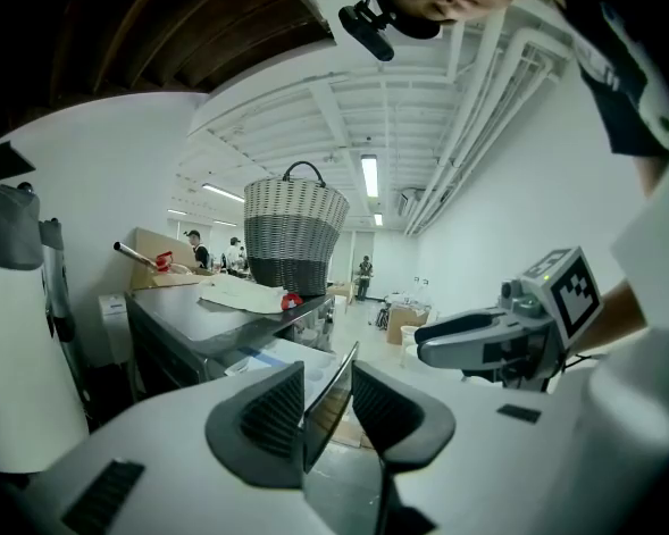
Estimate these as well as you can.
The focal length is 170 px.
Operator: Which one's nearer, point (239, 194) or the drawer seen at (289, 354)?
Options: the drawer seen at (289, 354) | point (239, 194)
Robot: the drawer seen at (289, 354)
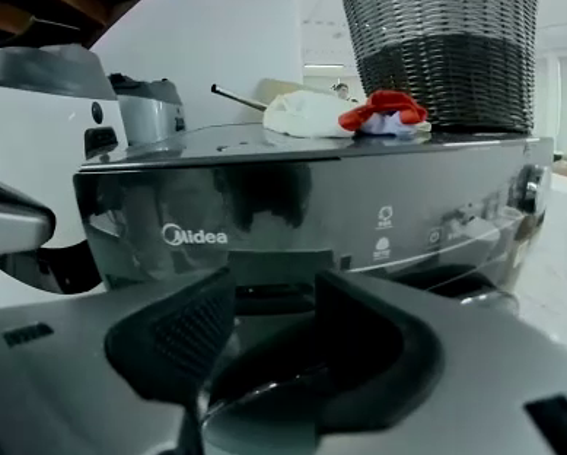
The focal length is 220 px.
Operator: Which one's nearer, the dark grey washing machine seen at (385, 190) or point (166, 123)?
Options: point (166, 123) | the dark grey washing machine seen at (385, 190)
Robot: the dark grey washing machine seen at (385, 190)
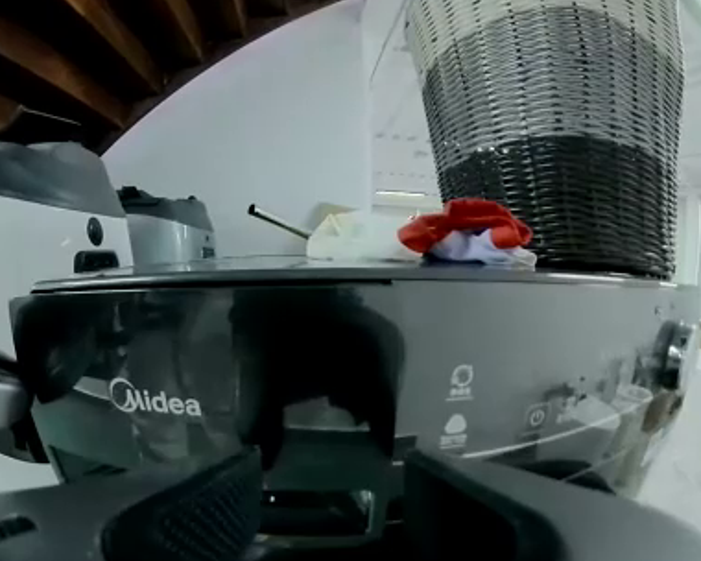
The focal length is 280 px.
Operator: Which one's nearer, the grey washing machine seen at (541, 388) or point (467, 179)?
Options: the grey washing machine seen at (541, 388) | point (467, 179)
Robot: the grey washing machine seen at (541, 388)
